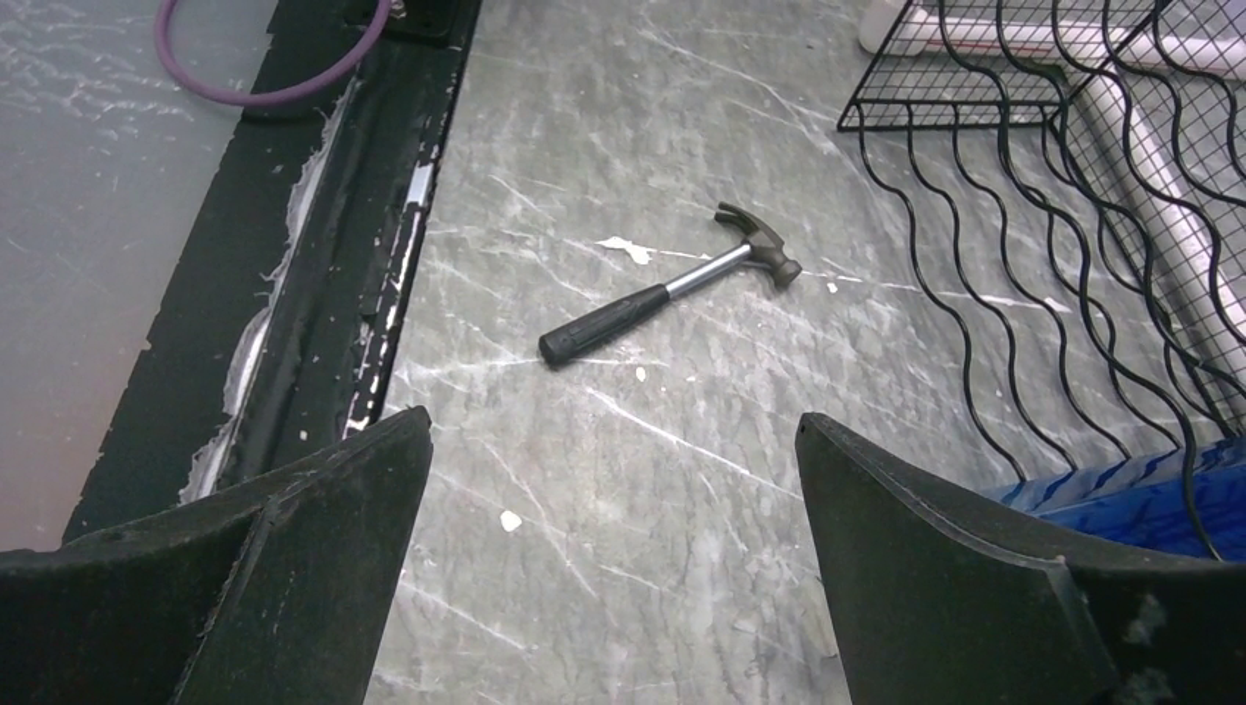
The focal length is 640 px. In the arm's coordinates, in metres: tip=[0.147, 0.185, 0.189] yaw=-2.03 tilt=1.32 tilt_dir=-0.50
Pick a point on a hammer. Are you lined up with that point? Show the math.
Hammer: at (569, 341)
Where the gripper would land, going straight down: (561, 547)
Gap right in the picture ≈ -0.002 m
Gap up in the picture ≈ 0.108 m
Picture right, in the arm's axes = (cos(yaw), sin(yaw)) = (cos(-2.03), sin(-2.03)) = (-0.443, -0.896)
Picture up, in the arm's axes = (-sin(yaw), cos(yaw)) = (0.896, -0.443)
Move = gap right × picture right + gap up × picture up = -0.002 × (-0.443, -0.896) + 0.108 × (0.896, -0.443) = (0.098, -0.046) m
Target = tip + move = (0.147, 0.185) + (0.098, -0.046) = (0.245, 0.139) m
Distance to move = √(0.098² + (-0.046)²) = 0.108 m
Lined up (within 0.02 m)? 0.108 ≥ 0.02, so no
